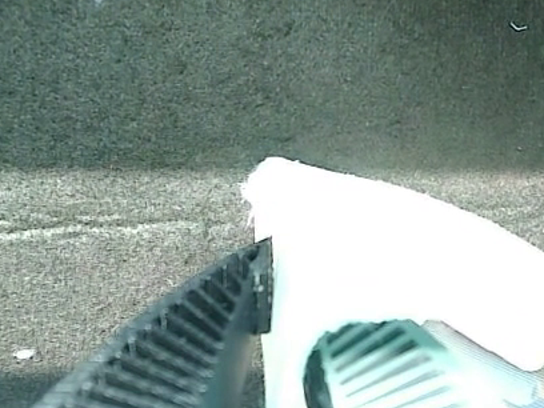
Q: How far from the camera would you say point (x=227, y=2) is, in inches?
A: 8.1 in from the camera.
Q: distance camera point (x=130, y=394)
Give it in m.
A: 0.091 m from the camera.
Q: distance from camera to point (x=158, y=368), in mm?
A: Point (x=158, y=368) sits about 96 mm away.
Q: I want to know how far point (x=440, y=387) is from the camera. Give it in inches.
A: 3.6 in from the camera.
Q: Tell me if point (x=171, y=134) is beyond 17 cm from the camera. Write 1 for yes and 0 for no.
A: 1
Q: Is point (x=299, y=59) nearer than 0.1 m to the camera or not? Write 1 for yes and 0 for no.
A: 0
